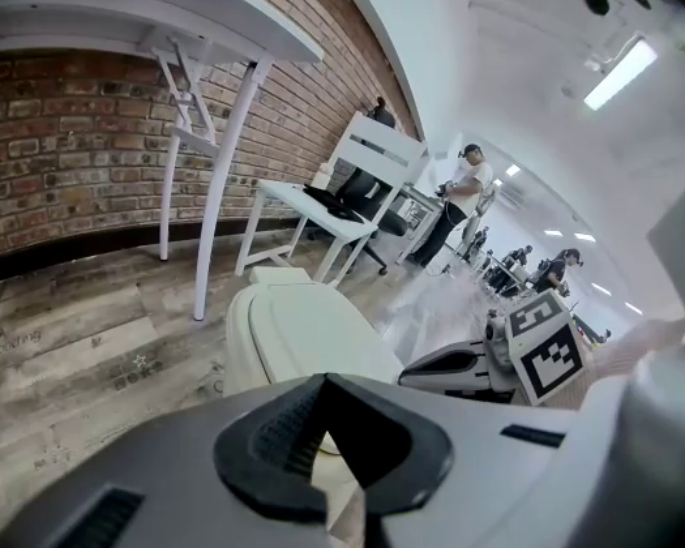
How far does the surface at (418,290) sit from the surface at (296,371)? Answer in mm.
1761 mm
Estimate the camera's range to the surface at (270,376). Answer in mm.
173 mm
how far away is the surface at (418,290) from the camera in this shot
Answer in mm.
1783 mm
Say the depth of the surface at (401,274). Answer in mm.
1870 mm
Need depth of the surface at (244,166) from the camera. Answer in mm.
815 mm
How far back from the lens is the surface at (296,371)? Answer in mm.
189 mm
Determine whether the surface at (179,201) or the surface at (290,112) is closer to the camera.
the surface at (179,201)
